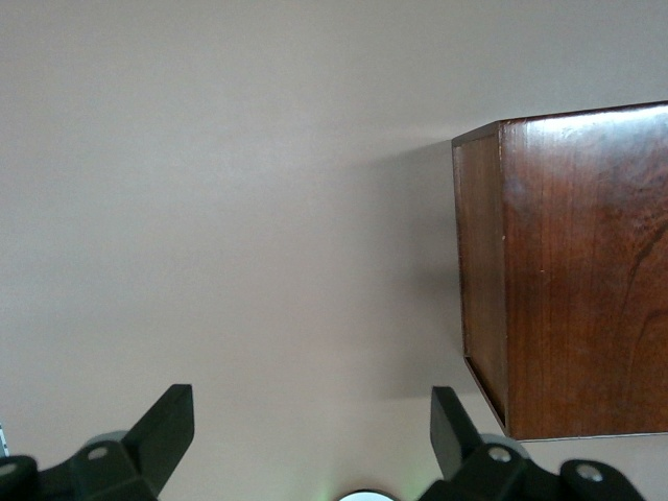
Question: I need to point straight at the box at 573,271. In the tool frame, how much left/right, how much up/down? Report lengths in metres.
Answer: The sideways and vertical offset from the gripper's axis to the box at 573,271 is 0.247 m right and 0.024 m up.

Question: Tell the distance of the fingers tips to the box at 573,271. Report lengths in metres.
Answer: Right now, the box at 573,271 is 0.348 m from the gripper tips.

